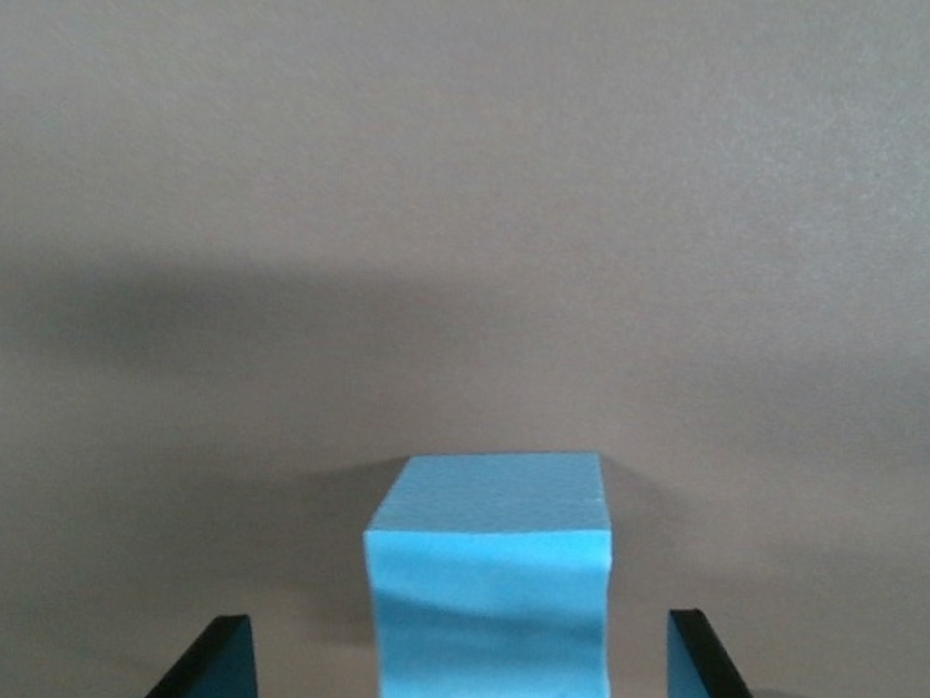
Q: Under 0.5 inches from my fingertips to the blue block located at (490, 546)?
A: no
